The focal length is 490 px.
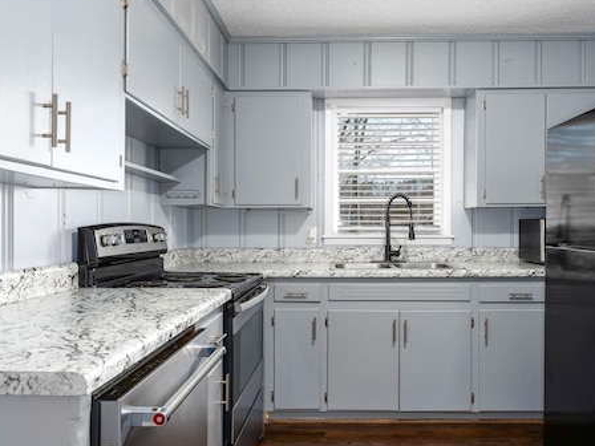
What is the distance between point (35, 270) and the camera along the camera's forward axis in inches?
66.2

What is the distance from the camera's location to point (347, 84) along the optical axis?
322 cm

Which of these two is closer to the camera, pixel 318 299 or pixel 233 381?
pixel 233 381

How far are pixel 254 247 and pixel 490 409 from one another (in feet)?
6.08

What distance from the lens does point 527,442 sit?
2.55 m

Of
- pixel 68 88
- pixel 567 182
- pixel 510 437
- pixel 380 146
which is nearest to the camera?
pixel 68 88

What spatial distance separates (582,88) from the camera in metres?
3.10

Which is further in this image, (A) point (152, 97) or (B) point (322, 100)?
(B) point (322, 100)

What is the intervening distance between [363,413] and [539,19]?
8.59 feet

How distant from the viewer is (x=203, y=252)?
11.5 ft

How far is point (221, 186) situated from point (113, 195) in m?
0.95

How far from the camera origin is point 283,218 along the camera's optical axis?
350 cm

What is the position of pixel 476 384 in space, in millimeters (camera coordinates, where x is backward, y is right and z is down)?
(-2807, 1056, 954)

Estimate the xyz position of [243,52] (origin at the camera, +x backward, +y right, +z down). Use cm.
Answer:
(-328, -35, -113)

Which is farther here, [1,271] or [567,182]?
[567,182]

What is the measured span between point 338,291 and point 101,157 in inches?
64.8

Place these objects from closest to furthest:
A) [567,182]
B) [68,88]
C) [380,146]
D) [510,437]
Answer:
[68,88] < [567,182] < [510,437] < [380,146]

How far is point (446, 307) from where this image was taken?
2.82 metres

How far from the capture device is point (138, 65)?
1.87m

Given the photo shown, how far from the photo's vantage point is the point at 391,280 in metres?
2.83

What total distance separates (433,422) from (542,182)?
5.46 ft

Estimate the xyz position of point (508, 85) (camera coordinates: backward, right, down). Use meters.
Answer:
(-3.12, 1.37, -0.90)

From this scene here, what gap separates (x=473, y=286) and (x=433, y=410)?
2.54 feet
